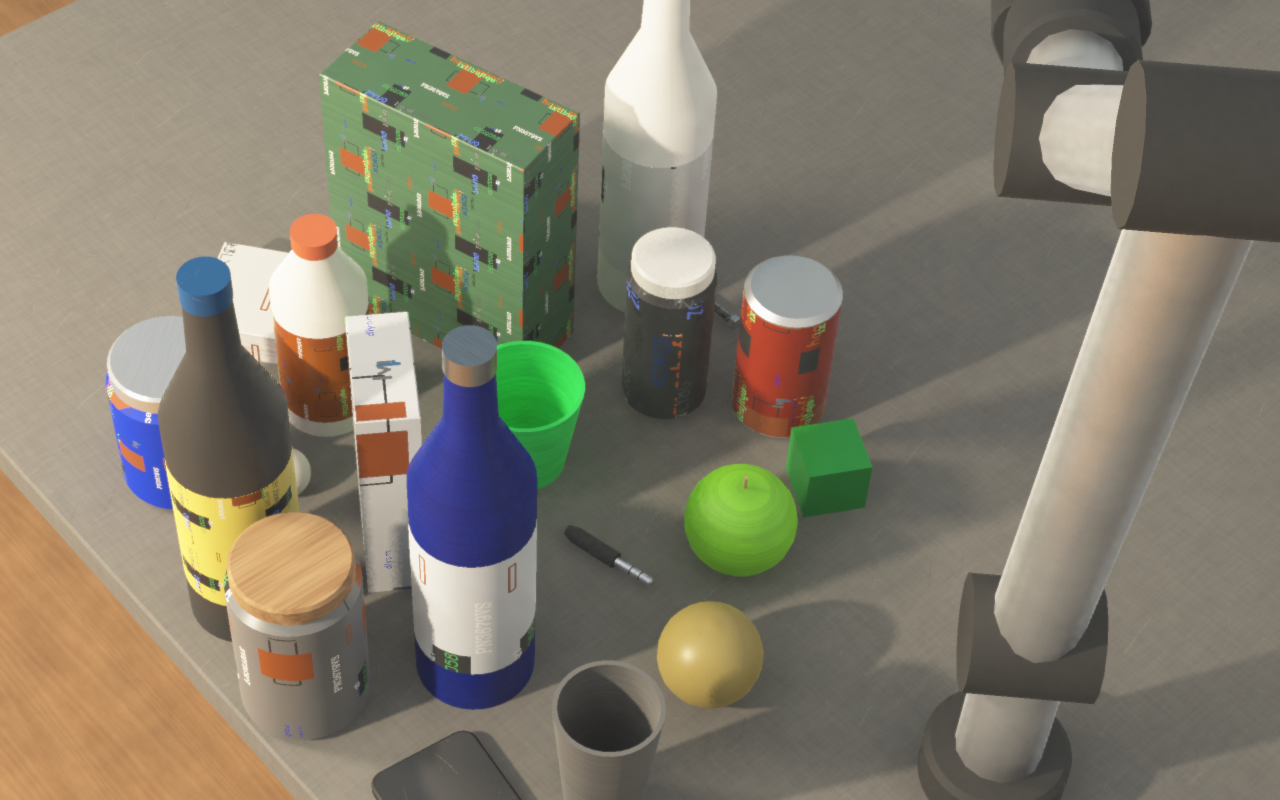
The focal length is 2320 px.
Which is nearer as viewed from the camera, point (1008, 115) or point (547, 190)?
point (1008, 115)

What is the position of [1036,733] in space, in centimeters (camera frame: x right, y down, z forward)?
(23.4, 19.7, 136.5)

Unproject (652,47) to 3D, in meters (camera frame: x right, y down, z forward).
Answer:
(0.008, -0.232, 1.522)

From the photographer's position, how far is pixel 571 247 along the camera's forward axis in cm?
159.8

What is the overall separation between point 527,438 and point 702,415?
162 millimetres

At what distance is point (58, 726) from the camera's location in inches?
89.90

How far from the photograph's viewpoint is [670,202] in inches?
62.92

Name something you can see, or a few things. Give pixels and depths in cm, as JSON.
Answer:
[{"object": "can", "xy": [785, 344], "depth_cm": 153.8}, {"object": "plug", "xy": [604, 553], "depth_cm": 153.1}]

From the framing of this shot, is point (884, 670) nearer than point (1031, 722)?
No

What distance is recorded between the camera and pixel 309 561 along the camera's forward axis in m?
1.36

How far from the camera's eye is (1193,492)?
160.0 cm

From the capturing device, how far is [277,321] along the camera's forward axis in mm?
1530

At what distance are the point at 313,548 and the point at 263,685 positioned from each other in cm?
9.6

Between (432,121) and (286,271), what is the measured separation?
13.7cm

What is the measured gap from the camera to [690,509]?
151.0 cm

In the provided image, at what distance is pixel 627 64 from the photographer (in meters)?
1.54

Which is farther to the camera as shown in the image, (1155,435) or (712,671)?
(712,671)

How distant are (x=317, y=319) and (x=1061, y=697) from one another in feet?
1.76
